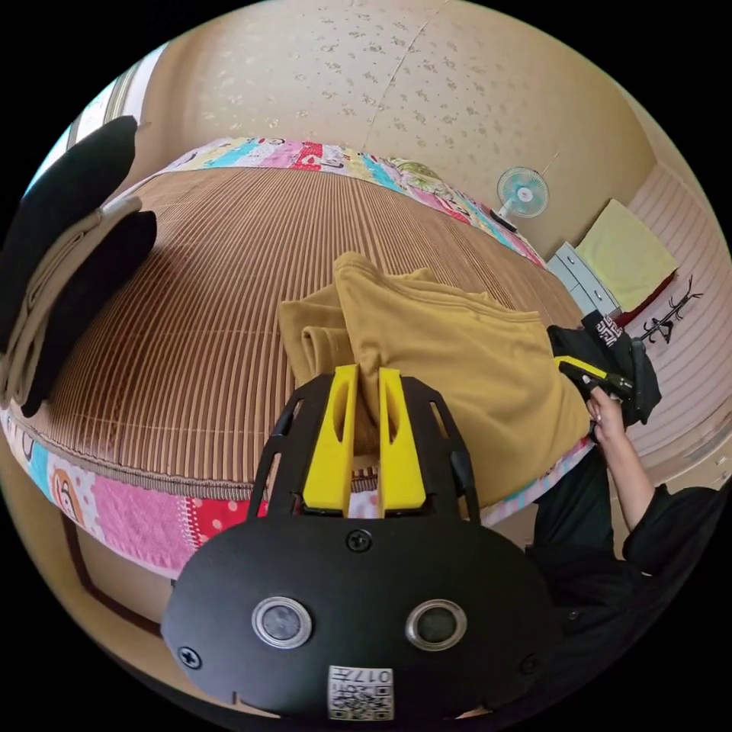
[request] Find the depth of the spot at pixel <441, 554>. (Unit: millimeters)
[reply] 42 mm.
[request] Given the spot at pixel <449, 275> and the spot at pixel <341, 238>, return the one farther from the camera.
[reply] The spot at pixel <449, 275>.
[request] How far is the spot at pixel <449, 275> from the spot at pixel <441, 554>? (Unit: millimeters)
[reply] 545 mm.
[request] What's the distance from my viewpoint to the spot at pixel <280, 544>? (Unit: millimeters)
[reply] 43 mm.
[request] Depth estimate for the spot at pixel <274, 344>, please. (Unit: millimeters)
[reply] 235 mm.
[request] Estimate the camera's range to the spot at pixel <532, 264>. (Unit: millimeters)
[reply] 1019 mm.
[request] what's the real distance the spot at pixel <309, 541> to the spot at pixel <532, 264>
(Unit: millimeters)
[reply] 1610 mm.
